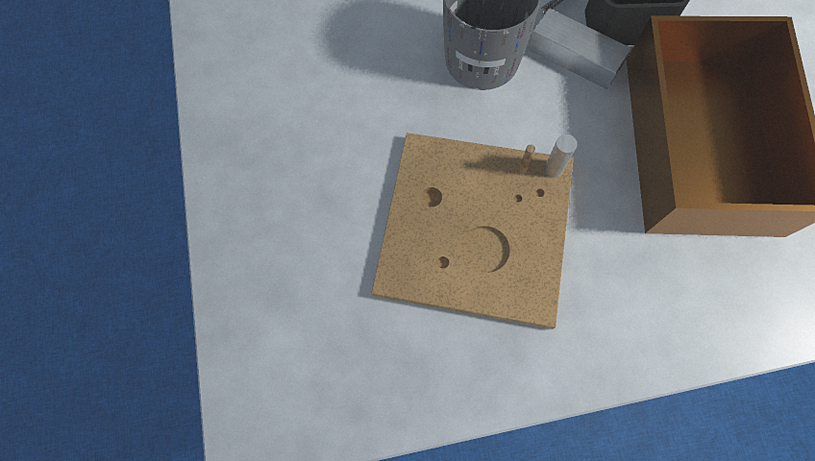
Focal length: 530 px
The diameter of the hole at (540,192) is 0.8cm.
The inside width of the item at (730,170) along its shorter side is 11.3cm.
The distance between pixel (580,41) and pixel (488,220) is 20.2cm.
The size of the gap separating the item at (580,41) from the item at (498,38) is 0.8cm.
